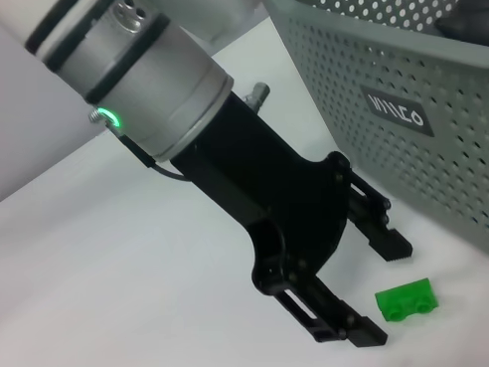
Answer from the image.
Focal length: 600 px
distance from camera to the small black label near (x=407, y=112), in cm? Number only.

31.7

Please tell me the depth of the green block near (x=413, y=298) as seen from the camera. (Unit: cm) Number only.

34.3

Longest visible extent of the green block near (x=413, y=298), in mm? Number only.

31

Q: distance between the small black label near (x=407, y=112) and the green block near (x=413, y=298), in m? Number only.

0.107

